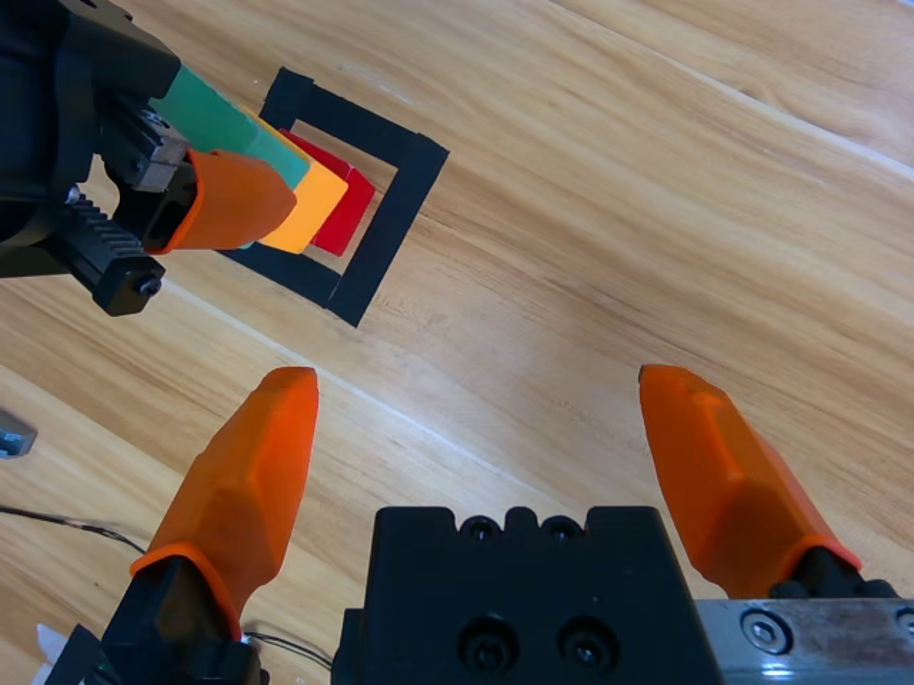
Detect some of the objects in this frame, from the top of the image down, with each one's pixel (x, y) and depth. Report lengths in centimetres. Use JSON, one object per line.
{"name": "orange block", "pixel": [319, 193], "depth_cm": 22.8}
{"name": "red block", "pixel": [334, 236], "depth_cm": 27.5}
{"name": "gray metal part", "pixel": [17, 437], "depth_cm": 30.9}
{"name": "gray metal part", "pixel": [833, 641], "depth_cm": 6.9}

